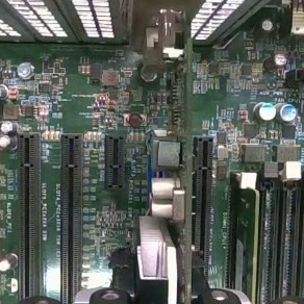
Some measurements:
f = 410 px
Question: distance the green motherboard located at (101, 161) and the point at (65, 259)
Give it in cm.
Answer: Roughly 5.1 cm.

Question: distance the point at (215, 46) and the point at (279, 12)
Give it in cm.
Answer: Roughly 3.1 cm.

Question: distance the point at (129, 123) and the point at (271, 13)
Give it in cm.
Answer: Roughly 8.1 cm.

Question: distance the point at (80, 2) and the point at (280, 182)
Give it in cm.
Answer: Roughly 12.1 cm.

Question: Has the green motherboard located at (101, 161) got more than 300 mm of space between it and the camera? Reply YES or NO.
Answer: NO

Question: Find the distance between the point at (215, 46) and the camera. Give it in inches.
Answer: I'd say 7.7 in.

